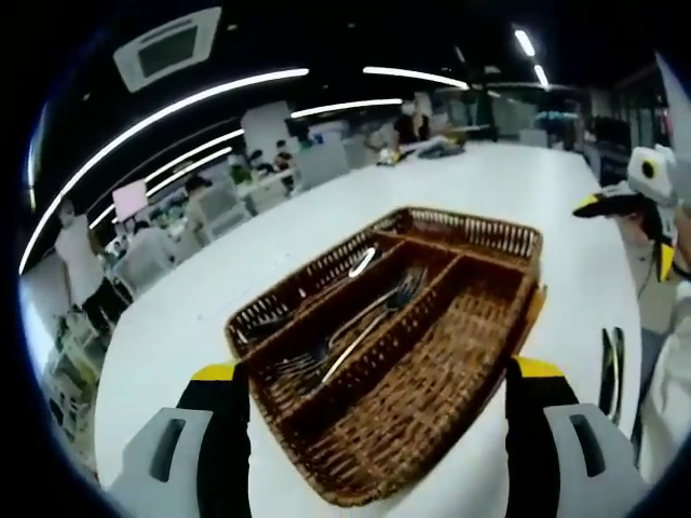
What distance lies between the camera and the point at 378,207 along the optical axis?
0.578 meters

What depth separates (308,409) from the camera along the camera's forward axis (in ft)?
0.478

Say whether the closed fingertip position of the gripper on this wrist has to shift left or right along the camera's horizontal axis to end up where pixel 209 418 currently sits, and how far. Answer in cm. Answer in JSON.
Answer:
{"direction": "left", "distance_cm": 5.4}

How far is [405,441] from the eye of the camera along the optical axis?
0.136 metres

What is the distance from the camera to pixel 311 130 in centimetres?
321.3

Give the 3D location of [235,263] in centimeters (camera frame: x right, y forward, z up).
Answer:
(-33.7, 52.0, 0.3)

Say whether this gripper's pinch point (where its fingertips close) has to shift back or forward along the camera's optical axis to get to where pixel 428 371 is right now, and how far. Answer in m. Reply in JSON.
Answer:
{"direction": "forward", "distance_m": 0.062}

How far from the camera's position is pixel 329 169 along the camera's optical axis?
6.739 ft

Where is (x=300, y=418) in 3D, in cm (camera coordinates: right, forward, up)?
(-5.1, 14.2, -11.8)

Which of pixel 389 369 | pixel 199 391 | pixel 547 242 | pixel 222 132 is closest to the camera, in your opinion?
pixel 199 391

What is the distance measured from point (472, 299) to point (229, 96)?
424.2 cm

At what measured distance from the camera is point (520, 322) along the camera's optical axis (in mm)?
193

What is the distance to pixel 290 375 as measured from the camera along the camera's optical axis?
0.211 m

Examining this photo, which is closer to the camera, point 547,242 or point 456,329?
point 456,329

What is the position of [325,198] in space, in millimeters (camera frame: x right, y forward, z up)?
(-150, 804, 246)

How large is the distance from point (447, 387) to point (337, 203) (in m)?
0.638

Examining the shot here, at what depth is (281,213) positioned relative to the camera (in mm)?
811

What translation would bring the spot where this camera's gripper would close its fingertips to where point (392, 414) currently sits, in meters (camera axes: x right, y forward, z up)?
(0.024, 0.035, -0.074)

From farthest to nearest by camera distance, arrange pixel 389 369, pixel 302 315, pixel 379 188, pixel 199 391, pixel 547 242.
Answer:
pixel 379 188 > pixel 547 242 > pixel 302 315 > pixel 389 369 > pixel 199 391

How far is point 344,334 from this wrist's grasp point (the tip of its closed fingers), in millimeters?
130

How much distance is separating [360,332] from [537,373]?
0.196 metres

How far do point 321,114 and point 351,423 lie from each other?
4.105 meters

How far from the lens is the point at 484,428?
129 millimetres

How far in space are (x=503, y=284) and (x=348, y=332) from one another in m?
0.184

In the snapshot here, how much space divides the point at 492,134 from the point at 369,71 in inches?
129.32

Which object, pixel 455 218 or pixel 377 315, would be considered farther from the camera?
pixel 455 218

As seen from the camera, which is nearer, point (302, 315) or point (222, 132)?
point (302, 315)
